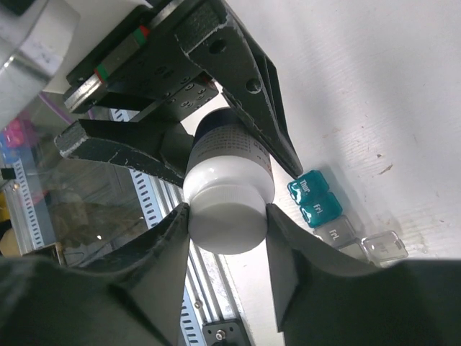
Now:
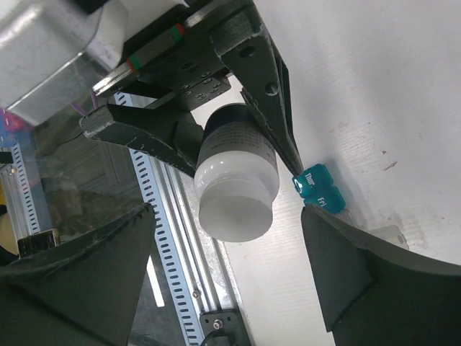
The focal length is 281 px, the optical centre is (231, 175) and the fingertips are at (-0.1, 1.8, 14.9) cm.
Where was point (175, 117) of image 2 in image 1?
[162, 128]
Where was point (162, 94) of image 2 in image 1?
[145, 106]
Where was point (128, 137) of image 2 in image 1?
[109, 152]
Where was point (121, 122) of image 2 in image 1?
[96, 137]
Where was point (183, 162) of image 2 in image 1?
[172, 174]
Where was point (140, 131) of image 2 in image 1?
[120, 145]
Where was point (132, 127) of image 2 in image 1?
[110, 142]
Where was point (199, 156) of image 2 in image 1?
[188, 166]
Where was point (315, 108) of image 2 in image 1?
[308, 113]
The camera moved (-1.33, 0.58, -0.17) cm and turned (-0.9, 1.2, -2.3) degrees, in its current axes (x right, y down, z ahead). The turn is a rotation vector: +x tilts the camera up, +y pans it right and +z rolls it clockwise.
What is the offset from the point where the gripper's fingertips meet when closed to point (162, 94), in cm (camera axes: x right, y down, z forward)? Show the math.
In image 1: (145, 106)
Lens distortion: small
Corrected for the turn = (145, 106) rotated by (0.9, -1.2, 2.3) degrees = (141, 97)
Shift in x = 141 − 162 = -21 px
Pixels from centre = 141 − 231 = -90 px
Depth = (focal length × move right − pixels from centre × move ahead) ÷ shift = (281 × (-1.33) − (-90) × (-0.17)) ÷ (-21) = (-373.73 − 15.3) ÷ (-21) = -389.03 ÷ (-21) = 18.5 cm
Right of the camera = (x − centre x) × depth ÷ focal length = (162 − 231) × 18.5 ÷ 281 = -4.5 cm
Down from the camera = (y − centre y) × depth ÷ focal length = (94 − 175) × 18.5 ÷ 281 = -5.3 cm
From the fingertips = (right, down, depth) − fingertips = (-4.5, -5.3, 18.5) − (-0.1, 1.8, 14.9) = (-4.4, -7.1, 3.6) cm
Between the fingers? no
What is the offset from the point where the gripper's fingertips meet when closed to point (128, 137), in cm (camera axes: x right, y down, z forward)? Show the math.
In image 1: (109, 152)
Lens distortion: small
Corrected for the turn = (109, 152) rotated by (0.9, -1.2, 2.3) degrees = (103, 142)
Shift in x = 103 − 128 = -25 px
Pixels from centre = 103 − 231 = -128 px
Depth = (focal length × move right − pixels from centre × move ahead) ÷ shift = (281 × (-1.33) − (-128) × (-0.17)) ÷ (-25) = (-373.73 − 21.76) ÷ (-25) = -395.49 ÷ (-25) = 15.8 cm
Right of the camera = (x − centre x) × depth ÷ focal length = (128 − 231) × 15.8 ÷ 281 = -5.8 cm
Down from the camera = (y − centre y) × depth ÷ focal length = (137 − 175) × 15.8 ÷ 281 = -2.1 cm
From the fingertips = (right, down, depth) − fingertips = (-5.8, -2.1, 15.8) − (-0.1, 1.8, 14.9) = (-5.7, -3.9, 0.9) cm
Between the fingers? no
